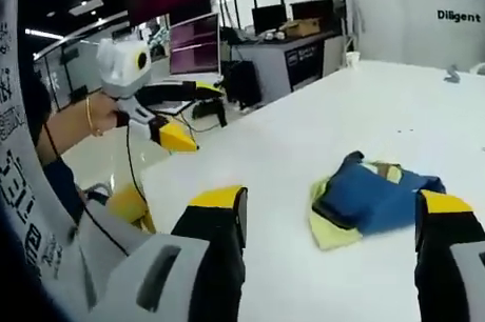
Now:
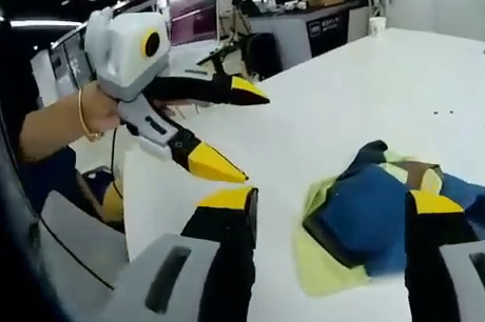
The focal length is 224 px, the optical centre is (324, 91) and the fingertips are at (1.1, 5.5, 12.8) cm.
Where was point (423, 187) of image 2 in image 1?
[389, 177]
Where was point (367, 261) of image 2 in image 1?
[358, 223]
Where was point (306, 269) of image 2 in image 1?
[318, 235]
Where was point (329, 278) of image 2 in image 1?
[335, 238]
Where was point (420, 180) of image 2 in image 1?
[386, 172]
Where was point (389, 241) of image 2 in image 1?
[370, 207]
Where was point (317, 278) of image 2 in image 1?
[327, 239]
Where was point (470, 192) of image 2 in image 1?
[421, 178]
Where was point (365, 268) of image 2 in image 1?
[358, 229]
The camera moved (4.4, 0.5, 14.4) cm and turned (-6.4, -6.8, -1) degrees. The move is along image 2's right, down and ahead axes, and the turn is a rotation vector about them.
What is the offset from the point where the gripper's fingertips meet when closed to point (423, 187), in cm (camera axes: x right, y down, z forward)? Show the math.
In image 1: (389, 177)
Lens distortion: too large to triangulate
Estimated depth ≈ 21.1 cm
Right of the camera ≈ 10.8 cm
Down from the camera ≈ 10.6 cm
From the fingertips = (right, down, depth) - fingertips = (10.8, 10.6, 21.1) - (1.1, 5.5, 12.8) = (9.7, 5.1, 8.3) cm
Would the fingertips close on that exact spot? no
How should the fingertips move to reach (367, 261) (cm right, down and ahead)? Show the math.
In image 1: (358, 223)
Lens distortion: too large to triangulate
Estimated depth ≈ 16.9 cm
Right of the camera ≈ 4.2 cm
Down from the camera ≈ 16.7 cm
From the fingertips = (right, down, depth) - fingertips = (4.2, 16.7, 16.9) - (1.1, 5.5, 12.8) = (3.1, 11.2, 4.1) cm
Would the fingertips close on that exact spot? no
